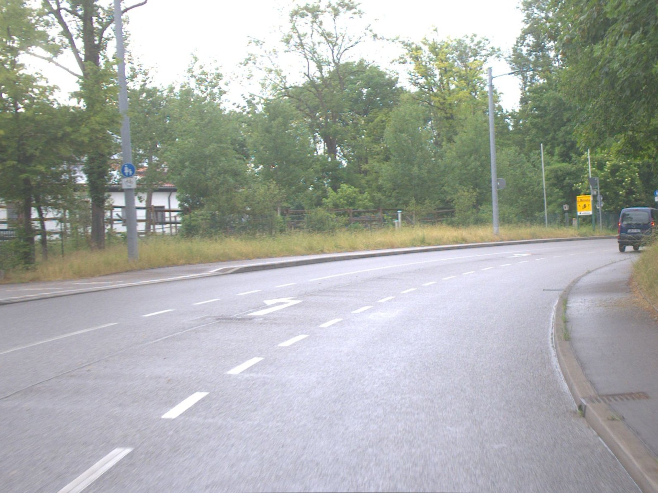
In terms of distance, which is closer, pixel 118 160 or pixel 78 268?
pixel 78 268

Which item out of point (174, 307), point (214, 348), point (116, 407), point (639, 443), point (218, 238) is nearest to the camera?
point (639, 443)

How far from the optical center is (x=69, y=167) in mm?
36301

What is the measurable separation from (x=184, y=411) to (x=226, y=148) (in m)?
47.0

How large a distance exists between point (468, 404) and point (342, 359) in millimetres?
3332

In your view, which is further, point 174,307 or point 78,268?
point 78,268

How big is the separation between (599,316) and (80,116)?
20195 millimetres

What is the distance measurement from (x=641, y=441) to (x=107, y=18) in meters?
37.7

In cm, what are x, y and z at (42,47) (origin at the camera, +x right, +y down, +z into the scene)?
(-756, -523, 3732)

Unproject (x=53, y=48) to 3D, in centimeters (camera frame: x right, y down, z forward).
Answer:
(-724, -518, 3710)

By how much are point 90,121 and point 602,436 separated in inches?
1120

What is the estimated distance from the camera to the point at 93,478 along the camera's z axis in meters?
8.16

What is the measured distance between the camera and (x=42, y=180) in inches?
1464

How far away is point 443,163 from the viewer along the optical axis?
79.2 meters

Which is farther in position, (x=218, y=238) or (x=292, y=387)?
(x=218, y=238)

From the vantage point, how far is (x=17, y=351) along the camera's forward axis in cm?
1543

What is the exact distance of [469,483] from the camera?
27.0 feet

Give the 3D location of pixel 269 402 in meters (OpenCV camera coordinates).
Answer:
(-0.49, 1.28, 11.66)

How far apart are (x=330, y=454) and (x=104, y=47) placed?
36.8m

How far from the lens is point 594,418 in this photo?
10.8 meters

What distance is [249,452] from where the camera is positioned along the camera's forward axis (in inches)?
361

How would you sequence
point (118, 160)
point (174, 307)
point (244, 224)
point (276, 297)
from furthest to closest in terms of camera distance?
point (244, 224) → point (118, 160) → point (276, 297) → point (174, 307)

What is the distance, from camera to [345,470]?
28.2 feet
